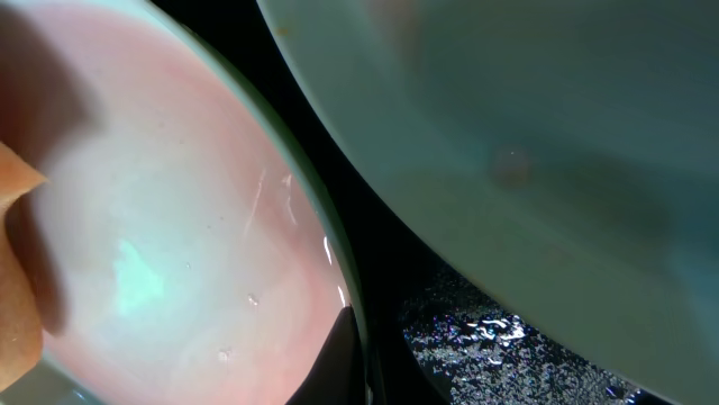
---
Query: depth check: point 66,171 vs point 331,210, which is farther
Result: Point 66,171
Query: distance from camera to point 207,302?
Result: 12.1 cm
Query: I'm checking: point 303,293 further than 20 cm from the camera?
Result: No
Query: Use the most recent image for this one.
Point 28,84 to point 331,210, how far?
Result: 10.7 cm
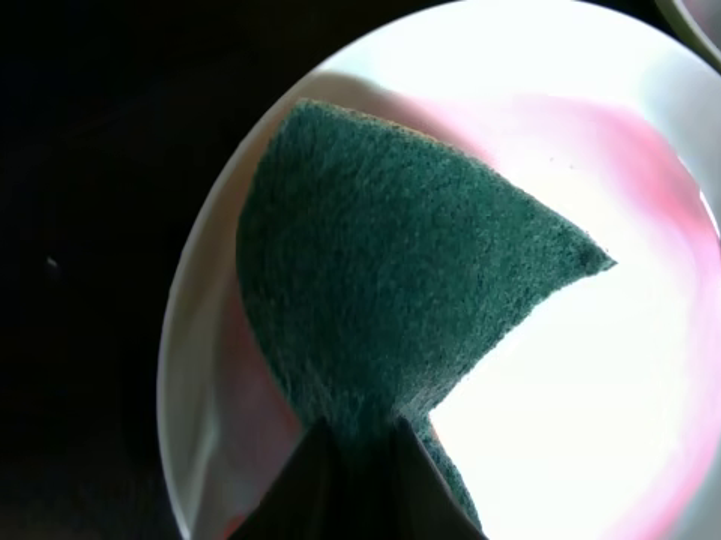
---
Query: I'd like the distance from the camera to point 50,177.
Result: 11.3 cm
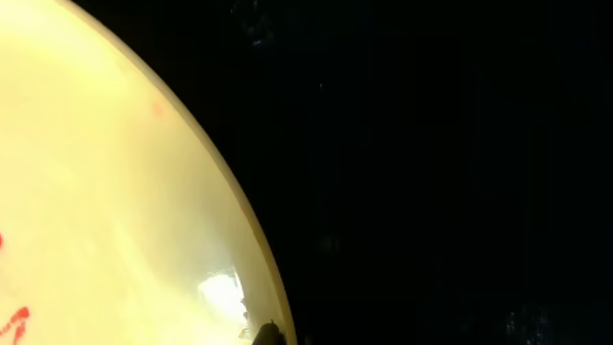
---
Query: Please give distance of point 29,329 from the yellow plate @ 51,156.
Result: 4.3 cm
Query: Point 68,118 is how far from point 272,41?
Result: 4.7 cm
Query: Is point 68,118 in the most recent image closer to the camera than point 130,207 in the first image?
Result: Yes
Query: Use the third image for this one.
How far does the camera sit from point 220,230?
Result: 9.2 cm
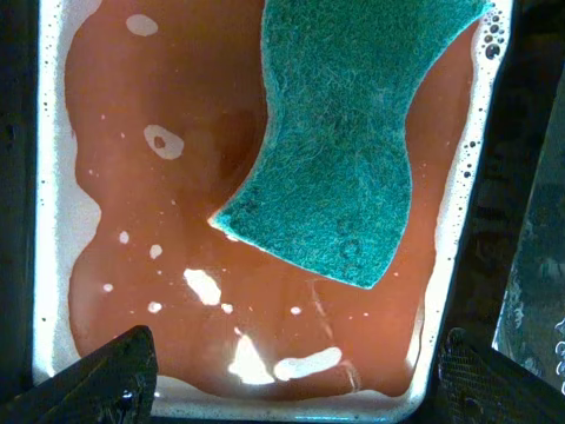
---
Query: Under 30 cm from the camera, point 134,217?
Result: Yes
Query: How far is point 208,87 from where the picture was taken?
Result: 14.8 cm
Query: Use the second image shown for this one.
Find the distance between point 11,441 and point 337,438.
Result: 8.3 cm
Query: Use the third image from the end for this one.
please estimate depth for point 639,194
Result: 15.1 cm
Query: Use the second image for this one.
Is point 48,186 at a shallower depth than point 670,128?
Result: Yes
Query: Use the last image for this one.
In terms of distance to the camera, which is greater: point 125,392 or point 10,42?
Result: Point 10,42
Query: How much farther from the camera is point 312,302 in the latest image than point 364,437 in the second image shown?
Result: 8.7 cm
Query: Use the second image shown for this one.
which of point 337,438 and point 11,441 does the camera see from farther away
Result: Point 11,441
